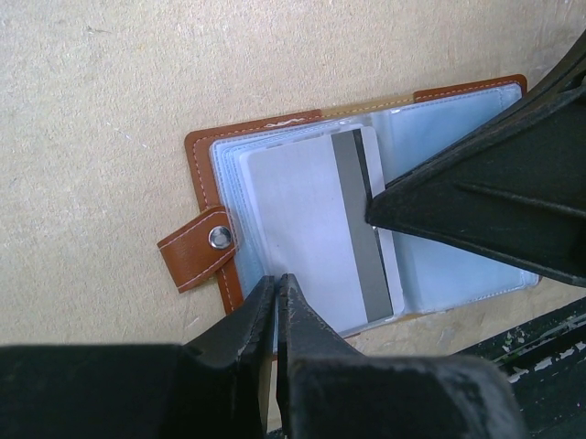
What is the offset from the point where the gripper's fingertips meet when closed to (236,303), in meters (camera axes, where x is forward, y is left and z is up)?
(0.004, 0.018, -0.010)

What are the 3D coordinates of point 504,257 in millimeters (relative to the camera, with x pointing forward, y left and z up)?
(128, -75, -13)

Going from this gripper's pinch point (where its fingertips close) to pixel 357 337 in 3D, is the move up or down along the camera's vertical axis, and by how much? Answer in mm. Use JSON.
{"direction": "down", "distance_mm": 30}

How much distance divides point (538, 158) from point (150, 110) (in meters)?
0.142

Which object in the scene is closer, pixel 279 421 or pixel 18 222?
pixel 279 421

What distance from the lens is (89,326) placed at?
142mm

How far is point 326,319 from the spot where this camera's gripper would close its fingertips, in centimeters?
2.8

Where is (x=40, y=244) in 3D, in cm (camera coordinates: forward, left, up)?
(13.4, 9.8, -0.8)

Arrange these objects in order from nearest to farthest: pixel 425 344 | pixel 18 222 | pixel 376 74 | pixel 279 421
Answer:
1. pixel 279 421
2. pixel 18 222
3. pixel 376 74
4. pixel 425 344

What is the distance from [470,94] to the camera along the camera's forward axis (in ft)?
0.539

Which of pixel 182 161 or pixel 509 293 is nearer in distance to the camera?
pixel 182 161

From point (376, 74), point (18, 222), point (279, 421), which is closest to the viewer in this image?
point (279, 421)

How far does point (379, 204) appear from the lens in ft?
0.484

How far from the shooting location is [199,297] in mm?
150

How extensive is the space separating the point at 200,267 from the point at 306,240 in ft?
0.146

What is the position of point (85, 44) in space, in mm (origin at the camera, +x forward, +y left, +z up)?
(130, 78, 66)

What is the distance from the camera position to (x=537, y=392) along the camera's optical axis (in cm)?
19.6

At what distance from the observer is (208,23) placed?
0.139m

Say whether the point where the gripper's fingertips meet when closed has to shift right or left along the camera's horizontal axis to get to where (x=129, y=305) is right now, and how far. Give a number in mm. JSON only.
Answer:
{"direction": "left", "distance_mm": 60}

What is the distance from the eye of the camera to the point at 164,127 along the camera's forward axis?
0.139 meters

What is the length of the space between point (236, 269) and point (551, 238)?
0.390 feet

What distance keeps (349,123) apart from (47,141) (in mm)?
117

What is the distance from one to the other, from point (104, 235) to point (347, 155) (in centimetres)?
10.2

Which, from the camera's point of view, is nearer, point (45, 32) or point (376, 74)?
point (45, 32)

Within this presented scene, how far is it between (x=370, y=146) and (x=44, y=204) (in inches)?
5.10

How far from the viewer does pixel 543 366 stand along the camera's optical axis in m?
0.196

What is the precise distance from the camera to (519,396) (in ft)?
0.634
